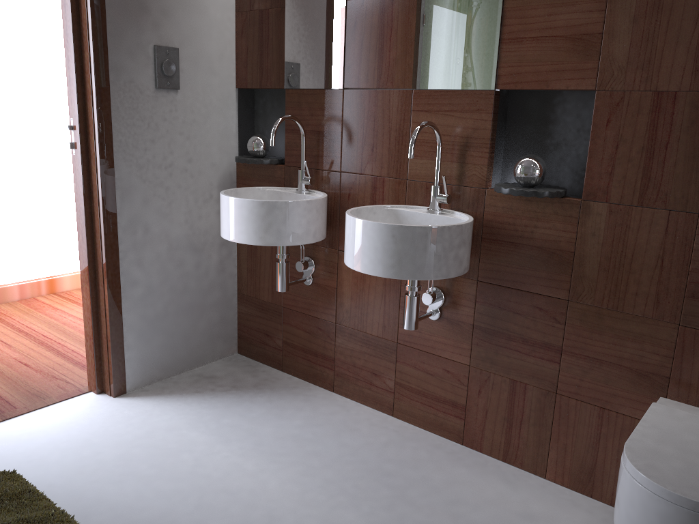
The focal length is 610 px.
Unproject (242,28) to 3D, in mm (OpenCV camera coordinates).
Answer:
(-462, -1012, 2620)

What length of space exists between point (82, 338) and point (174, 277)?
33.5 inches

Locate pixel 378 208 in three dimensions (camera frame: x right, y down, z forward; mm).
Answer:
(103, -190, 2143)

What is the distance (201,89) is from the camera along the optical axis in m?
2.57

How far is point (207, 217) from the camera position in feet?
8.92

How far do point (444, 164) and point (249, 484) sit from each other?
1254mm

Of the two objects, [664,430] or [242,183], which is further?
[242,183]

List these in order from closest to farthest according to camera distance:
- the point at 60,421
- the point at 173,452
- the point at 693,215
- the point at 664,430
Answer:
the point at 664,430
the point at 693,215
the point at 173,452
the point at 60,421

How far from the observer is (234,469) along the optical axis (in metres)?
2.04

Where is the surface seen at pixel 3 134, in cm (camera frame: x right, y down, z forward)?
(-198, -73, 346)

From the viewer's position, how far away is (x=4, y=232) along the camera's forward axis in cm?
356

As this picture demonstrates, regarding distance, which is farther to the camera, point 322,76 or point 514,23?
point 322,76

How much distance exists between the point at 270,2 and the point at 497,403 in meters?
1.82

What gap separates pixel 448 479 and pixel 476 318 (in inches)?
21.7

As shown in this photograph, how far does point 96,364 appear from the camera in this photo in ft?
8.21

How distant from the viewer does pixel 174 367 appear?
2.72 meters

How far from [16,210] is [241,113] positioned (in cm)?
174

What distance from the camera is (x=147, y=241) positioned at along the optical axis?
2.50 m

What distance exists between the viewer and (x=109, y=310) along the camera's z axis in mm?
2419

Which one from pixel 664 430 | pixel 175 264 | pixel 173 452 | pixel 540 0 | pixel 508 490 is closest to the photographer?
pixel 664 430

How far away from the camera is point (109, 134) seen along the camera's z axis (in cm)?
229

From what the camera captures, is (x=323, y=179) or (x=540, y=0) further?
(x=323, y=179)

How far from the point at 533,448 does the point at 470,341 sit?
0.41 m
